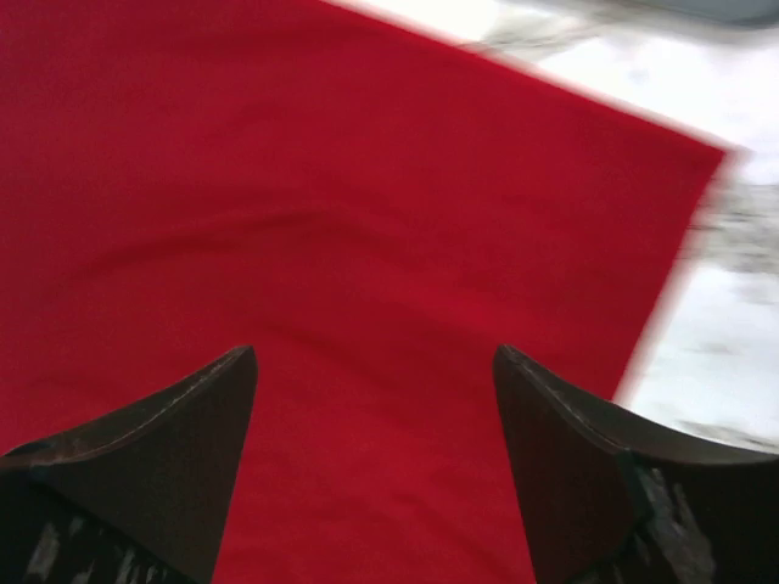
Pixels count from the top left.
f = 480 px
The TCP must translate sideways to align with the red napkin at column 301, row 179, by 4.7 centimetres left.
Ignoring sideways offset, the red napkin at column 301, row 179 is ahead of the fingertips along the tool axis by 15.3 centimetres.
